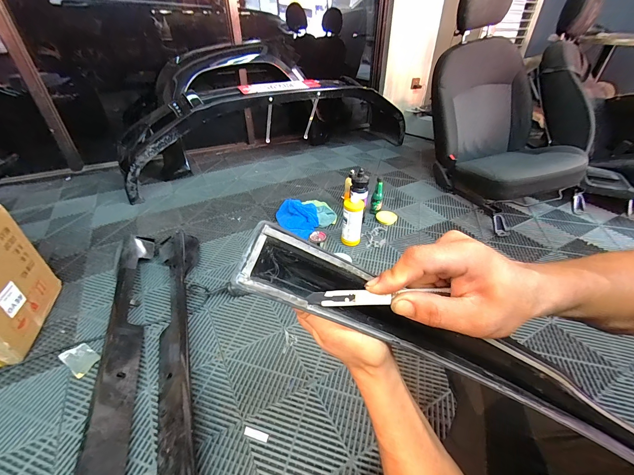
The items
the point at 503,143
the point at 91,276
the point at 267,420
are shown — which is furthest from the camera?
the point at 503,143

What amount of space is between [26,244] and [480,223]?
1.80 meters

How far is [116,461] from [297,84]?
181.0 cm

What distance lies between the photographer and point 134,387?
76.1 centimetres

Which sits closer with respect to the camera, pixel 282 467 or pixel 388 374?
pixel 388 374

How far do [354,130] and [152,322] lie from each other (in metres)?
2.00

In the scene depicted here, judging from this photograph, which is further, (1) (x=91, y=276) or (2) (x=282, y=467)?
(1) (x=91, y=276)

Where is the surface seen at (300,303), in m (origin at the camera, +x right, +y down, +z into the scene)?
(-0.012, 0.048, 0.206)

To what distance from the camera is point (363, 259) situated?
119.1 centimetres

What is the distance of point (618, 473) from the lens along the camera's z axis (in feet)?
1.21

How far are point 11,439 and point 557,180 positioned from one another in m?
1.93

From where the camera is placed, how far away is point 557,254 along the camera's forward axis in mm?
1201

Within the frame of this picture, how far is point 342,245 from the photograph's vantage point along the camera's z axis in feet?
4.07

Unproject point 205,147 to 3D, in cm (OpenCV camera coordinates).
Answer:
(-81.9, -66.4, 208.6)

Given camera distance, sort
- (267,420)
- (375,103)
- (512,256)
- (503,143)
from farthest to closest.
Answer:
(375,103), (503,143), (512,256), (267,420)

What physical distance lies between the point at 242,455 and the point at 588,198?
72.04 inches

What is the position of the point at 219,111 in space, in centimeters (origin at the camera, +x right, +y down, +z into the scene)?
(-49.0, -63.6, 143.2)

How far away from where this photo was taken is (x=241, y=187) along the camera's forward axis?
1677mm

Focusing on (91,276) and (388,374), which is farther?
(91,276)

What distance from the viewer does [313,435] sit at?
2.260ft

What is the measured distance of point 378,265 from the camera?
1168mm

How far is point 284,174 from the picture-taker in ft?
5.83

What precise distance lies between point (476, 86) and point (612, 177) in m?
0.73
